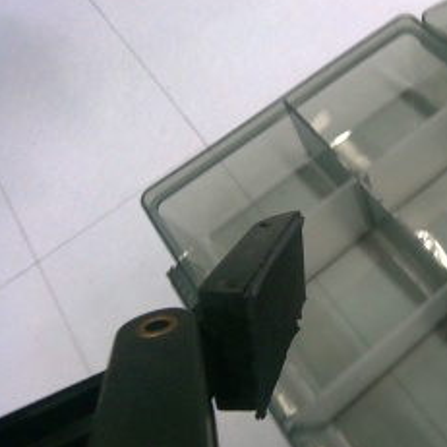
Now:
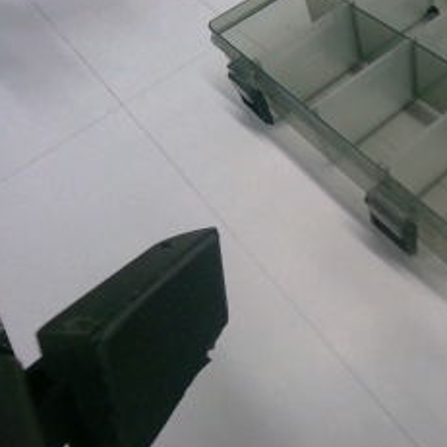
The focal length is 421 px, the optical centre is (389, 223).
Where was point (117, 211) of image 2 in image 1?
out of view
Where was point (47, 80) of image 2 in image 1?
out of view
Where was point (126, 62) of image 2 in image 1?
[50, 184]
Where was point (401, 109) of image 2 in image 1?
[429, 332]
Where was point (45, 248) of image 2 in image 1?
out of view
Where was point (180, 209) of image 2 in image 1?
out of view
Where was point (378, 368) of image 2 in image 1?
out of view
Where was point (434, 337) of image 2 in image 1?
out of view
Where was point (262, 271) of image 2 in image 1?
out of view
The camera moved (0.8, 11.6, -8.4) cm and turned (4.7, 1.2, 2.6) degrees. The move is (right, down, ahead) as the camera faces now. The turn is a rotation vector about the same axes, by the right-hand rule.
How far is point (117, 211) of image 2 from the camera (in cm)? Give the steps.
In image 1: out of view, so can't triangulate
Depth by eye ≈ 22.7 cm
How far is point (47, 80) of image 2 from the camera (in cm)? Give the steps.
In image 1: out of view, so can't triangulate
Depth by eye ≈ 28.6 cm
